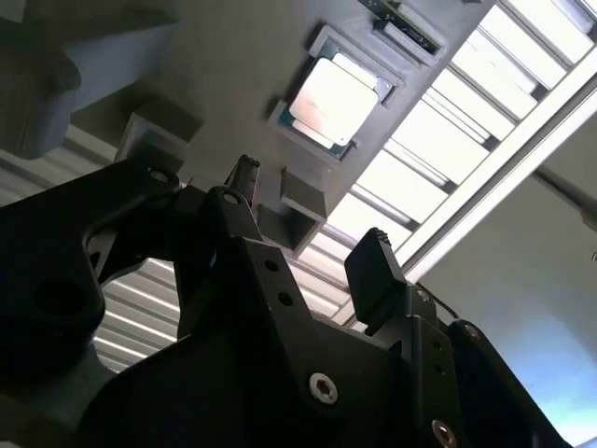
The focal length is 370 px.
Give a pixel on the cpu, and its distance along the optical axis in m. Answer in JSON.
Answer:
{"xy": [335, 98], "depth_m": 0.214}

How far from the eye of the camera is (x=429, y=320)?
0.358 feet

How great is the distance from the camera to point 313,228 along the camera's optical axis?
0.770 ft

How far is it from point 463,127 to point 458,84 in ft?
0.096

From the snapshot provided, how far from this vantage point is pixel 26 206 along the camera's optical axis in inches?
2.82

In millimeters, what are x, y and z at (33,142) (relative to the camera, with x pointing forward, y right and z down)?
(100, -73, -22)

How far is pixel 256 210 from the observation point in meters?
0.265

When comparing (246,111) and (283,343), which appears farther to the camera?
(246,111)

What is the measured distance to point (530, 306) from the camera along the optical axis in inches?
28.59

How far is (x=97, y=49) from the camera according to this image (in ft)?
0.403

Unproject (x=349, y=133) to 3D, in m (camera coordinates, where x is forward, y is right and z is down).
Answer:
(0.225, 0.031, -0.055)

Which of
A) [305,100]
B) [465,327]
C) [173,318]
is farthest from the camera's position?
[173,318]

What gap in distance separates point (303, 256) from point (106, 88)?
192 millimetres

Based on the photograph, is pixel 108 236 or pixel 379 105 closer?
pixel 108 236

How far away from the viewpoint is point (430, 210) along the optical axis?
0.917 feet

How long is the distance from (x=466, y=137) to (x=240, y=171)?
0.182 metres

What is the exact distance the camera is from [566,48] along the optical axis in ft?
0.727

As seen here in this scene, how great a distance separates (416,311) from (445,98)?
0.580 ft
